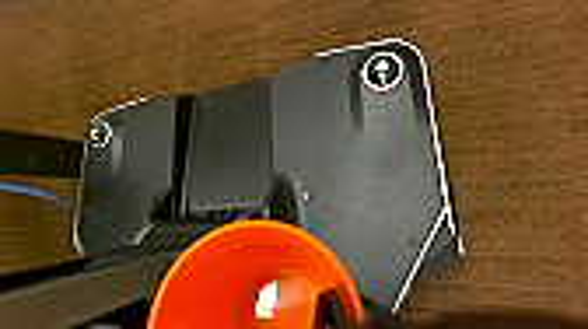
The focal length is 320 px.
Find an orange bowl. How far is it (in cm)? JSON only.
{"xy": [250, 274], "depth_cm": 16.9}
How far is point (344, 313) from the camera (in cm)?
10.6
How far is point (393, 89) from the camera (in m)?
0.43
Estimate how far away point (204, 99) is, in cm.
62.3
